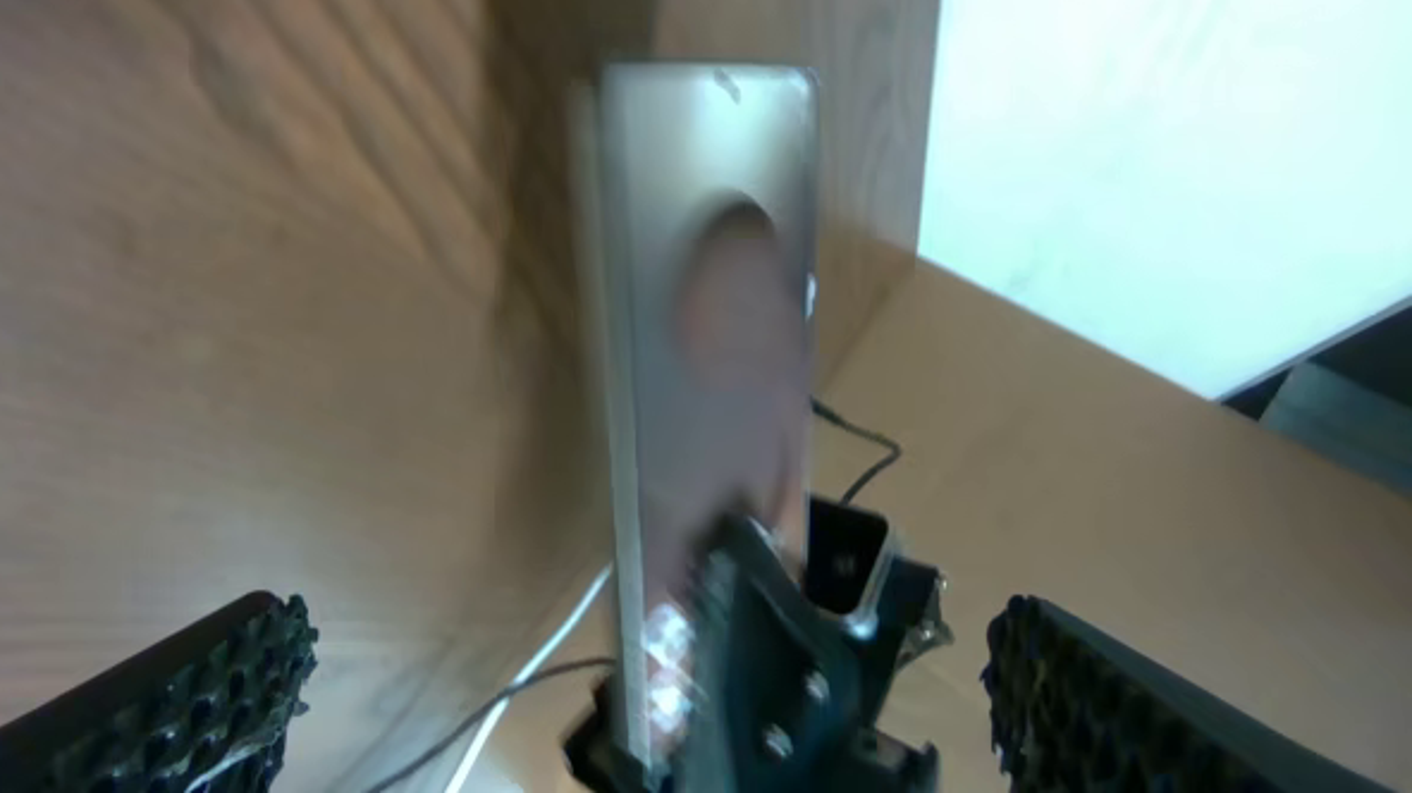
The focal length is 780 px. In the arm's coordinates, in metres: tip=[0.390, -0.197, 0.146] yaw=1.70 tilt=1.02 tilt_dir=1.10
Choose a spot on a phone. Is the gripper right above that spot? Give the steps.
Phone: at (698, 132)
Where the gripper would land: (9, 134)
Error right in the picture ≈ 0.102 m
Error up in the picture ≈ -0.019 m
Picture right, in the arm's axes = (cos(yaw), sin(yaw)) = (cos(1.70), sin(1.70)) = (-0.129, 0.992)
Picture up, in the arm's axes = (-sin(yaw), cos(yaw)) = (-0.992, -0.129)
Move = error right × picture right + error up × picture up = 0.102 × (-0.129, 0.992) + (-0.019) × (-0.992, -0.129) = (0.006, 0.104) m
Goal = tip + move = (0.390, -0.197) + (0.006, 0.104) = (0.396, -0.093) m
Length of the move = √(0.006² + 0.104²) = 0.104 m
Lined up (within 0.02 m)? 0.104 ≥ 0.02, so no
